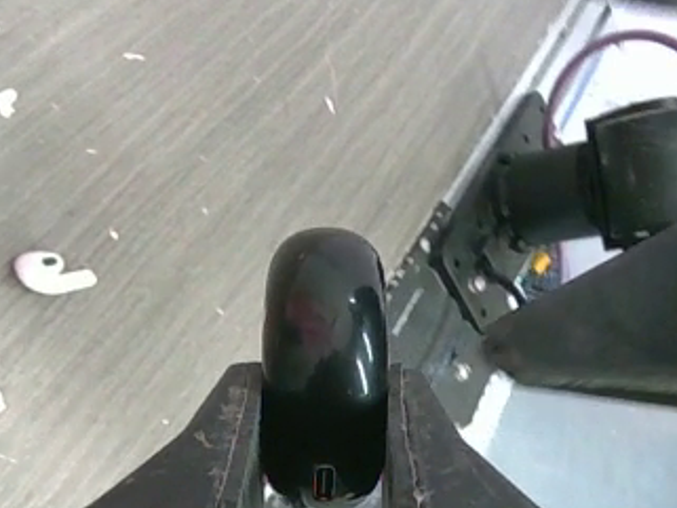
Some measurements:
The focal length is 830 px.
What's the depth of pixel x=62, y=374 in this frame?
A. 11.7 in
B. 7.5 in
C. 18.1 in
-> A
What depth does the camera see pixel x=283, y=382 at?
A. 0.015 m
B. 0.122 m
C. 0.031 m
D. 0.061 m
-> B
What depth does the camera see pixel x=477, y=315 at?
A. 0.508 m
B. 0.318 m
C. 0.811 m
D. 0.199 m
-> A
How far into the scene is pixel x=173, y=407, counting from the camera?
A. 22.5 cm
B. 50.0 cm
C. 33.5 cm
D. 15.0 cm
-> C
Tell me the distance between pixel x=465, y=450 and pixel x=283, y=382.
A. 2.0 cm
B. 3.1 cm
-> B
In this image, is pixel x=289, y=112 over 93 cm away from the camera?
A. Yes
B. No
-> B
